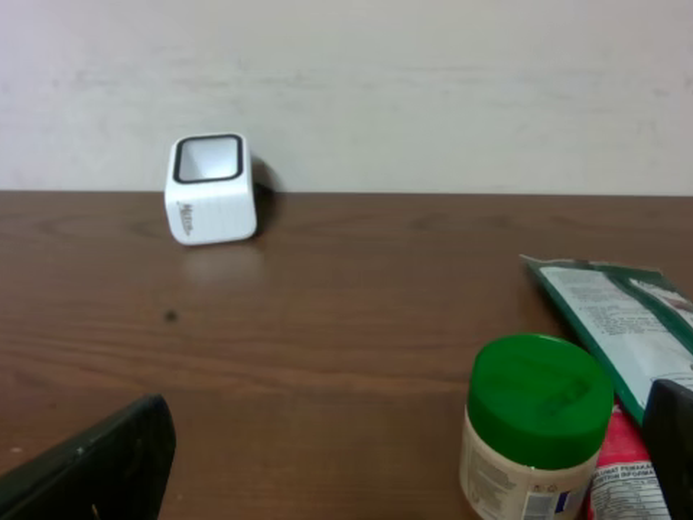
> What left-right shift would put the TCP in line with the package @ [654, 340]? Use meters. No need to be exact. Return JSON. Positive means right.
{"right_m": 0.16}
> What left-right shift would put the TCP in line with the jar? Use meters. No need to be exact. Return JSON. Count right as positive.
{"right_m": 0.06}
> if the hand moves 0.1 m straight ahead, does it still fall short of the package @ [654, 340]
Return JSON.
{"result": true}
